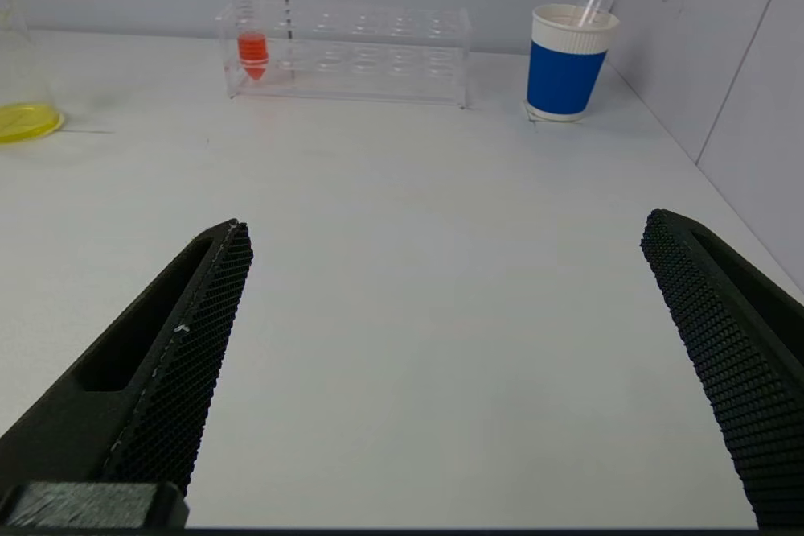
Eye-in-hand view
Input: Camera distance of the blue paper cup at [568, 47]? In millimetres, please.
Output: 454 mm
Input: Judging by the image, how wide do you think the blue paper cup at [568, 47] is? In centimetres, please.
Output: 6.3 cm
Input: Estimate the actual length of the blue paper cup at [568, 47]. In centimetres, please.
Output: 11.1 cm
